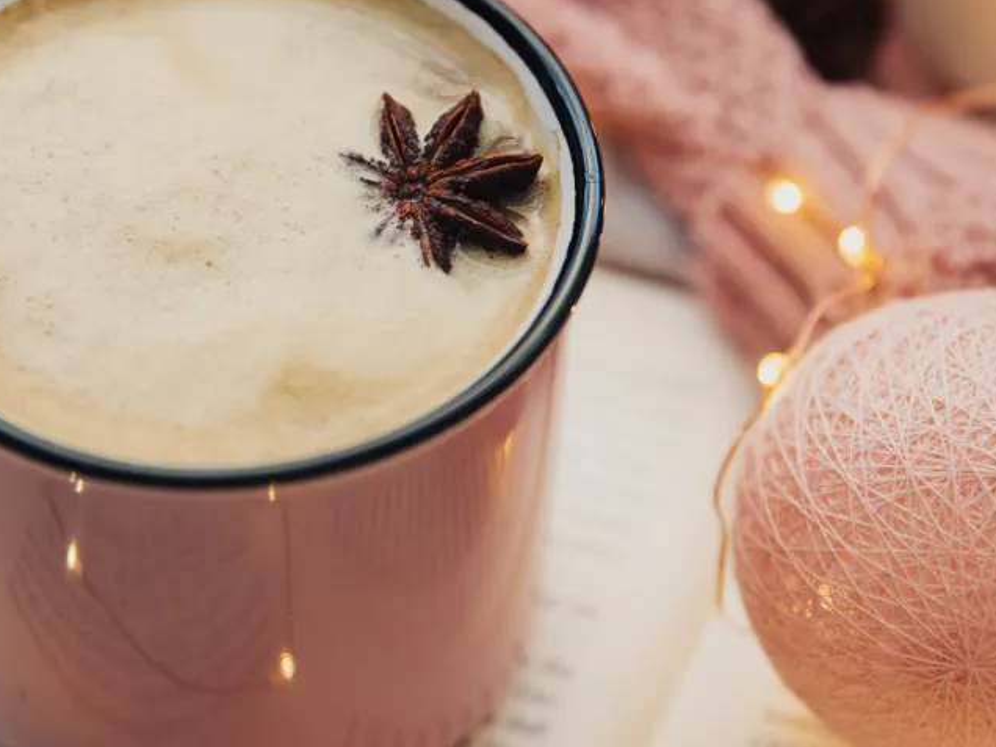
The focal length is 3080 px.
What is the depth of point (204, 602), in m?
0.352
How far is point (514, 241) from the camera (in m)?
0.362
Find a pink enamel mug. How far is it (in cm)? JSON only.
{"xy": [168, 558], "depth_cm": 34.6}
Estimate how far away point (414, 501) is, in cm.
35.0
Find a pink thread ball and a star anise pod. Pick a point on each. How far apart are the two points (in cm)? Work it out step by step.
Pink thread ball: pixel (976, 534), depth ≈ 36.6 cm
Star anise pod: pixel (447, 180), depth ≈ 36.2 cm
Difference in the image plane ≈ 7.5 cm
Depth difference = 36.6 - 36.2 = 0.4 cm
Distance = √(difference in the image plane² + depth difference²) = √(7.5² + 0.4²) = 7.5 cm
